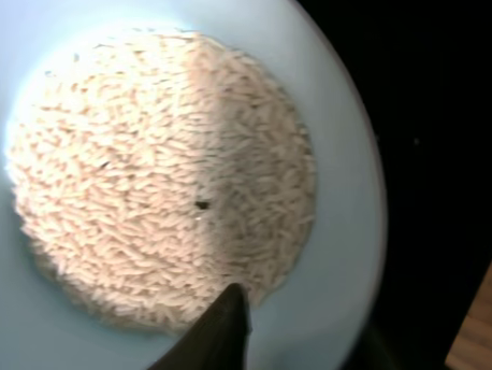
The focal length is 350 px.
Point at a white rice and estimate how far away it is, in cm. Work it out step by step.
Pixel: (159, 132)
Edges: (23, 226), (305, 131)
Span in the image = √((305 − 23)² + (226 − 131)²) = 298 px
Physical span ≈ 9.9 cm
Depth = focal length × physical span ÷ span in the image = 350 × 9.9 ÷ 298 = 11.6 cm
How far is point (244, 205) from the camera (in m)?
0.114
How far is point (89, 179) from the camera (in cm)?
11.3
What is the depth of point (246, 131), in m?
0.110
